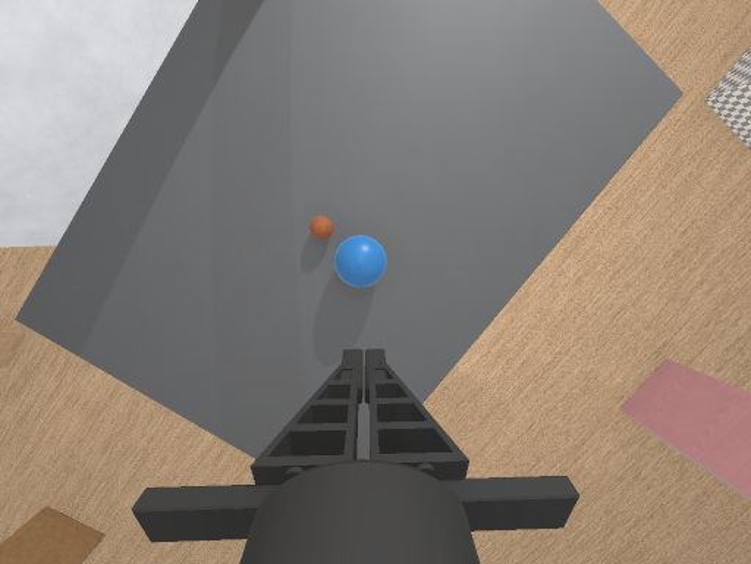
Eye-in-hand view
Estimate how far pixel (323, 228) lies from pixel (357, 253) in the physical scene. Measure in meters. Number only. 0.06
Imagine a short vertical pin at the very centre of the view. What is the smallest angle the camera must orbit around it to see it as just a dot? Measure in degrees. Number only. 10
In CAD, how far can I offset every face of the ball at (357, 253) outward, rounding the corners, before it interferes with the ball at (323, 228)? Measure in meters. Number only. 0.02
